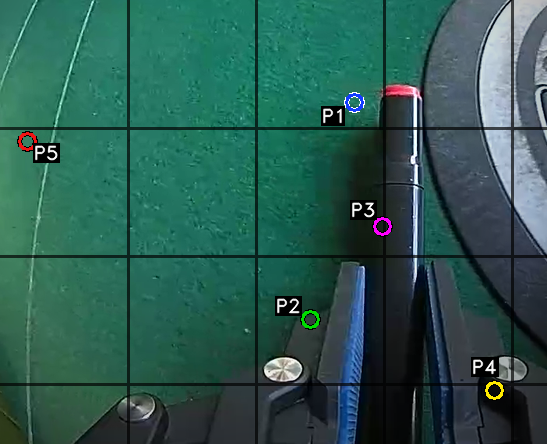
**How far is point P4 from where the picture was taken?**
72 millimetres

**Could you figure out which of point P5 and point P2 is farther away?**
point P5

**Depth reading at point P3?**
125 millimetres

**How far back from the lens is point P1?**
171 millimetres

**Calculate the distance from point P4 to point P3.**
61 millimetres

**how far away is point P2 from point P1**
96 millimetres

